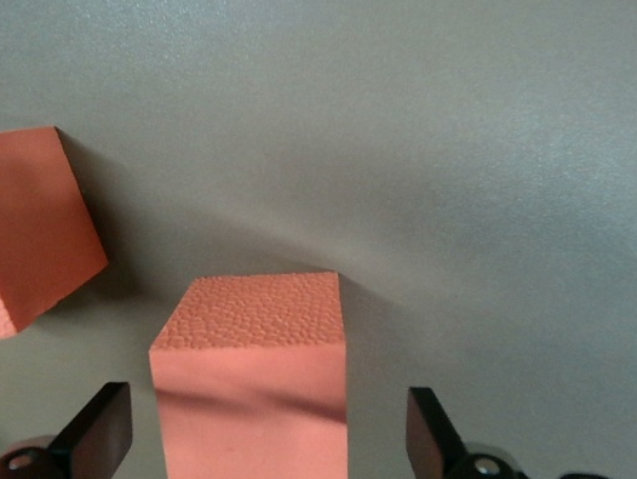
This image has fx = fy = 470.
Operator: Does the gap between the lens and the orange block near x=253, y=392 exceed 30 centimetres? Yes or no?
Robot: no
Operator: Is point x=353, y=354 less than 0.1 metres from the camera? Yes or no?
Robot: no
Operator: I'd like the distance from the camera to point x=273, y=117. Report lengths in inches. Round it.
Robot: 7 inches
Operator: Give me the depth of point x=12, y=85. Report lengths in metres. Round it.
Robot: 0.17 metres
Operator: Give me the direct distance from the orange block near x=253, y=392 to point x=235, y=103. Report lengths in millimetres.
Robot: 104 millimetres
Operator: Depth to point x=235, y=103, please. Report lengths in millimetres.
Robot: 176 millimetres
